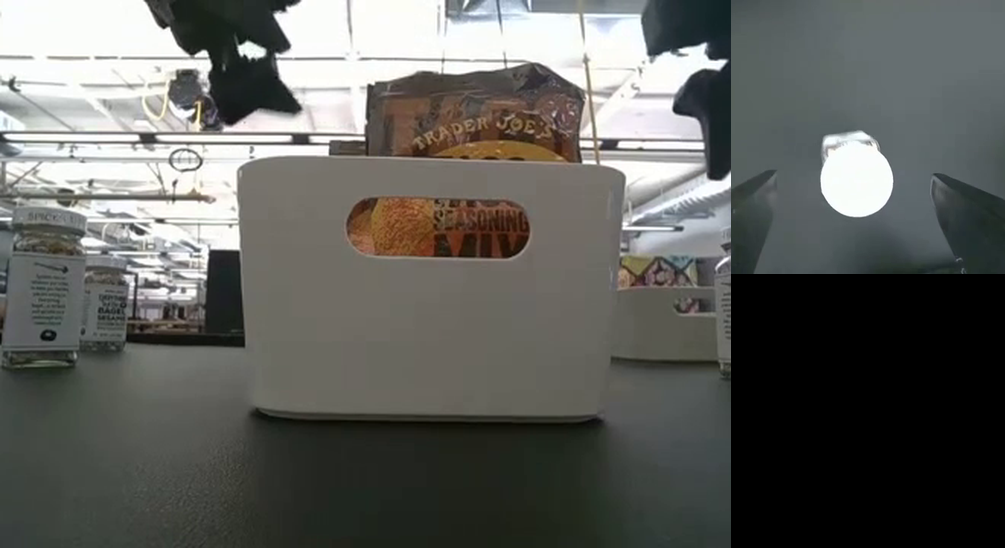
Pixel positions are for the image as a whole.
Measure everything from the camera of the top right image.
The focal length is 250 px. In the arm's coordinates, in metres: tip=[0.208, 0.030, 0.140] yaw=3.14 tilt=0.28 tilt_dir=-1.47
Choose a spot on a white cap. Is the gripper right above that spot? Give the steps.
White cap: at (856, 181)
Spot straight below the gripper: (852, 162)
Error right in the picture ≈ 0.003 m
Error up in the picture ≈ -0.011 m
Picture right, in the arm's axes = (cos(yaw), sin(yaw)) = (cos(3.14), sin(3.14)) = (-1.000, 0.002)
Picture up, in the arm's axes = (-sin(yaw), cos(yaw)) = (-0.002, -1.000)
Move = error right × picture right + error up × picture up = 0.003 × (-1.000, 0.002) + (-0.011) × (-0.002, -1.000) = (-0.003, 0.011) m
New position = tip + move = (0.208, 0.030) + (-0.003, 0.011) = (0.205, 0.041) m
Length of the move = √((-0.003)² + 0.011²) = 0.011 m
Lined up (within 0.02 m)? 0.011 < 0.02, so yes
